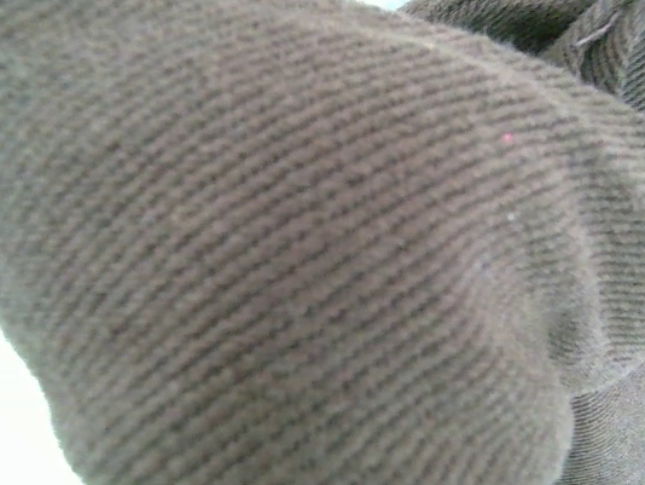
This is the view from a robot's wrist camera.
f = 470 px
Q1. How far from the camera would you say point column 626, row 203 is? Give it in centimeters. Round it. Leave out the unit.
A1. 7

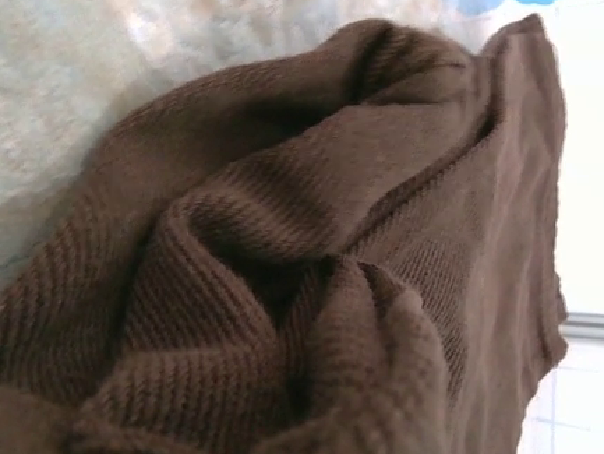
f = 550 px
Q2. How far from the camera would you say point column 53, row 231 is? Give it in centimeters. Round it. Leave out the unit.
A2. 7

